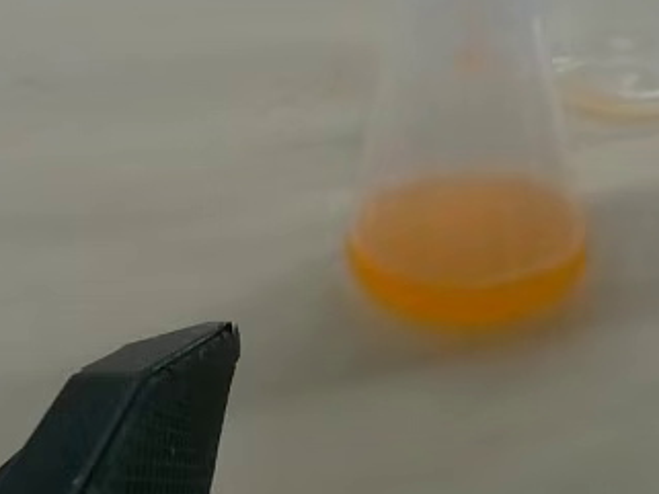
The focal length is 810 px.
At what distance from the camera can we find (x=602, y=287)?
0.263 metres

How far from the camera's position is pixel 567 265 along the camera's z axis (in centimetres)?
26.2

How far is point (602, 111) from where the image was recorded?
14.99 inches

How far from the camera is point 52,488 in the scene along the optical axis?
0.065 meters

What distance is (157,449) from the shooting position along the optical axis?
0.250 feet

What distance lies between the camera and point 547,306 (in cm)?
25.9
